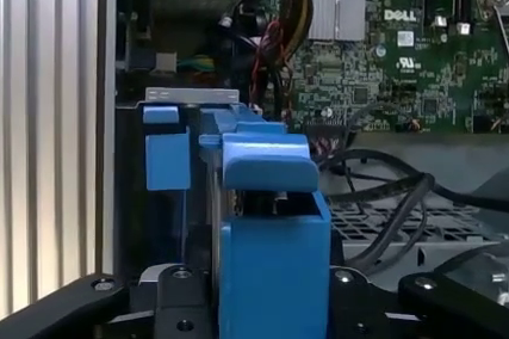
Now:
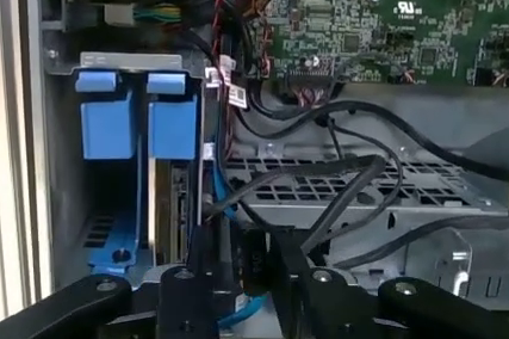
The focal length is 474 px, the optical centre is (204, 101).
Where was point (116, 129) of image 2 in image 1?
[176, 160]
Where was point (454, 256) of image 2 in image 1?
[494, 277]
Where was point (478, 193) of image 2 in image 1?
[494, 230]
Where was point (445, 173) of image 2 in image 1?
[457, 216]
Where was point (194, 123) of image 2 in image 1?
hidden
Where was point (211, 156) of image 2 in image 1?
hidden
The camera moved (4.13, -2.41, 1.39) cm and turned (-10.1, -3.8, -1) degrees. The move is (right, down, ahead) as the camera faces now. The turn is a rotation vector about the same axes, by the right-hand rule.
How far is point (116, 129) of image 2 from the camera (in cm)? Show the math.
In image 1: (176, 160)
Lens distortion: small
With the camera's turn undone = (176, 160) rotated by (10.1, 3.8, 1) degrees = (207, 76)
Parallax in x = 207 - 116 = 91 px
Pixels from centre = 207 - 204 = 3 px
Depth = (focal length * move right - pixels from centre * move ahead) / parallax = (474 * 4.13 - 3 * 1.39) / 91 = (1957.62 - 4.17) / 91 = 1953.45 / 91 = 21.5 cm
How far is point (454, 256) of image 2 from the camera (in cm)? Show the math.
In image 1: (494, 277)
Lens distortion: too large to triangulate
Depth by eye: about 22.6 cm
